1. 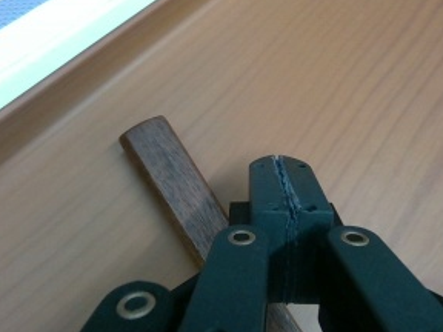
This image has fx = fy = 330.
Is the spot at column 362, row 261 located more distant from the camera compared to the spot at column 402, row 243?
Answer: no
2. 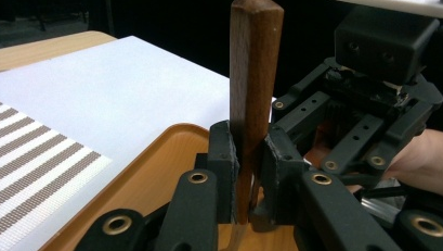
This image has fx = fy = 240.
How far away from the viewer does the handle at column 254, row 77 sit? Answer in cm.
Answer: approx. 7.9 centimeters
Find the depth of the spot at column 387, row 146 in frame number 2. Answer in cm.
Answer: approx. 12.1 centimeters
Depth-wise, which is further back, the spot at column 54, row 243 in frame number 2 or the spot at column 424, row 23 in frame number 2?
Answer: the spot at column 54, row 243 in frame number 2
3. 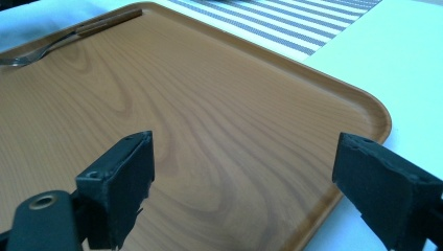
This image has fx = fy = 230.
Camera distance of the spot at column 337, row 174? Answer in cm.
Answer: approx. 9.6 centimeters
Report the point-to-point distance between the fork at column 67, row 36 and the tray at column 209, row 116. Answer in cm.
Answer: approx. 26.0 centimeters
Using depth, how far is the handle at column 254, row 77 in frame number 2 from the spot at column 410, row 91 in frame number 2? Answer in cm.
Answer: approx. 11.5 centimeters
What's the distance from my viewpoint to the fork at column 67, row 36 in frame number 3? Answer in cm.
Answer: approx. 30.7 centimeters
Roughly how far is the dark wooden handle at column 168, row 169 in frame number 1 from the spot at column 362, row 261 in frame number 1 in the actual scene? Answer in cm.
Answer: approx. 6.4 centimeters
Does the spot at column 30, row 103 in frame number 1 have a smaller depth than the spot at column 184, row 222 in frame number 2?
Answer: no
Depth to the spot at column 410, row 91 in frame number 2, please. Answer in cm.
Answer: approx. 13.6 centimeters
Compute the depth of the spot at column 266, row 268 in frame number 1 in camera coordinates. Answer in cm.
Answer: approx. 6.0 centimeters
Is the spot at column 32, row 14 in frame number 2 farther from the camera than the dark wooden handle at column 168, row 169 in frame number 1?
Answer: yes
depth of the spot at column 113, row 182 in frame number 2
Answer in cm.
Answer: approx. 21.8 centimeters
